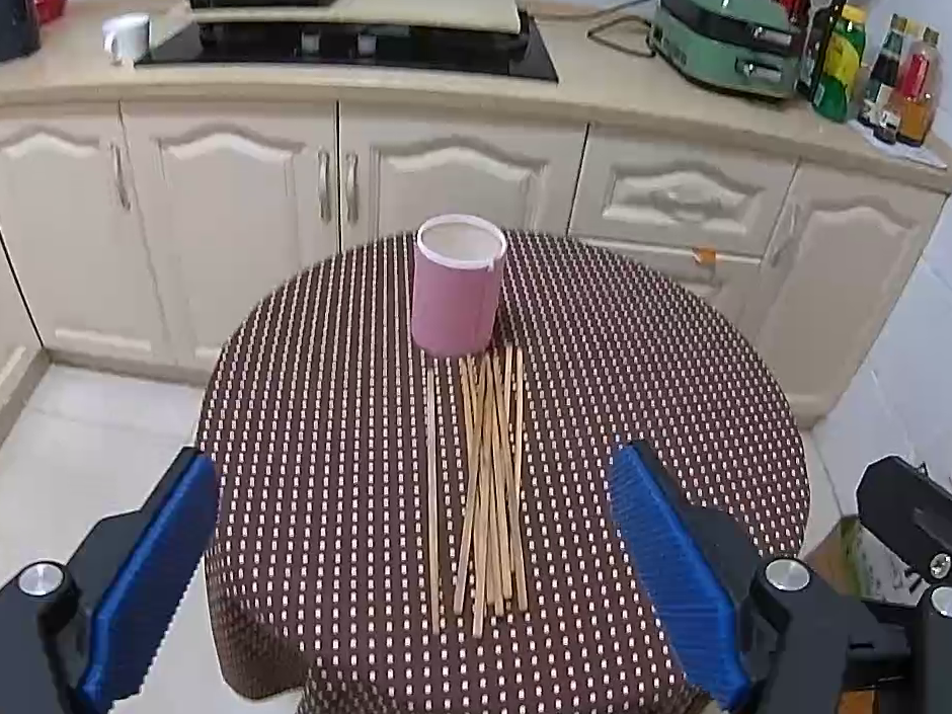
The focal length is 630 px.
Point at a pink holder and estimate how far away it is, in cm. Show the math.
Pixel: (456, 297)
Endpoints: (454, 358), (461, 213)
Apparent size = sqrt((461 - 454)^2 + (358 - 213)^2) = 145 px
Physical size: about 13.7 cm
Distance = focal length * physical size / apparent size = 630 * 13.7 / 145 = 59.5 cm
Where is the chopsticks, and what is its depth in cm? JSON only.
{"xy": [489, 484], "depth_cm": 47.3}
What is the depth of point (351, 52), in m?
1.033
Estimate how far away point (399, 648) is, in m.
0.364
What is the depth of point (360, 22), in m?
0.993
